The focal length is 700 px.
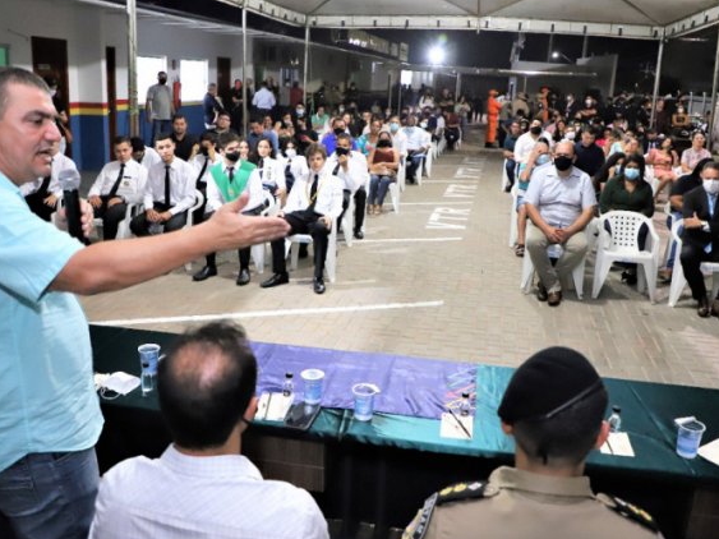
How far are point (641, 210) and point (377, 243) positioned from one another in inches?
120

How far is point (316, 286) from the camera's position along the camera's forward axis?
655 centimetres

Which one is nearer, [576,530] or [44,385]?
[576,530]

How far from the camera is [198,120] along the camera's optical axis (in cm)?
1732

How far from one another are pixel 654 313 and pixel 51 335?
5535 millimetres

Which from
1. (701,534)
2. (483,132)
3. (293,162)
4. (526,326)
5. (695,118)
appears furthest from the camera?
(483,132)

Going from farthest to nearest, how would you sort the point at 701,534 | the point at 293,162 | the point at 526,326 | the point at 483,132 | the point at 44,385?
the point at 483,132, the point at 293,162, the point at 526,326, the point at 701,534, the point at 44,385

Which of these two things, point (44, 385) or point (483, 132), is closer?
point (44, 385)

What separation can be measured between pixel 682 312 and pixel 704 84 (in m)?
25.2

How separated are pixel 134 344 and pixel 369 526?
1.39 m

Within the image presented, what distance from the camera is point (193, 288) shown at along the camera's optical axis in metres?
6.56

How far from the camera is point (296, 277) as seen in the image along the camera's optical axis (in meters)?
6.99

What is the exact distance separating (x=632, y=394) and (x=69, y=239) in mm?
2387

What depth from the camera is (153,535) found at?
1.44 m

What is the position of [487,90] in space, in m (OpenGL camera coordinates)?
(6.44, 9.04, -35.30)

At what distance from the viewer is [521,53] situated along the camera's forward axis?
1200 inches

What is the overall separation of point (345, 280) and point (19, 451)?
5163 mm

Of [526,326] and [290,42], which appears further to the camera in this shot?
[290,42]

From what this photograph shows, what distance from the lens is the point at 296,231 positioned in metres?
6.83

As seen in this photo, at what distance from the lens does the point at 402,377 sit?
123 inches

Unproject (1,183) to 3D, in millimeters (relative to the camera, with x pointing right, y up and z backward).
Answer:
(-862, 208, -1726)

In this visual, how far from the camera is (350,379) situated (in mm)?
3076

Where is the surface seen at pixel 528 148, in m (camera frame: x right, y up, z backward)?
(2.61, 1.87, -10.83)
